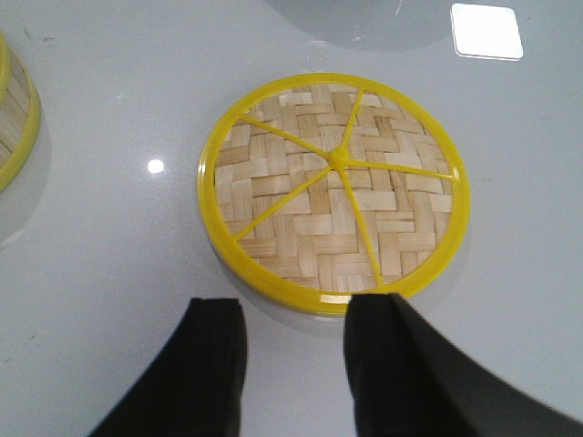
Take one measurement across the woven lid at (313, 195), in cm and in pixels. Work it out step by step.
Physical size ≈ 21.8 cm
Edges: (206, 223), (458, 158)
Size in the image = √((458 − 206)² + (223 − 158)²) = 260 px
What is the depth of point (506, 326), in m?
0.344
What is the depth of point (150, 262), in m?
0.347
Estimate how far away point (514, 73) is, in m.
0.457
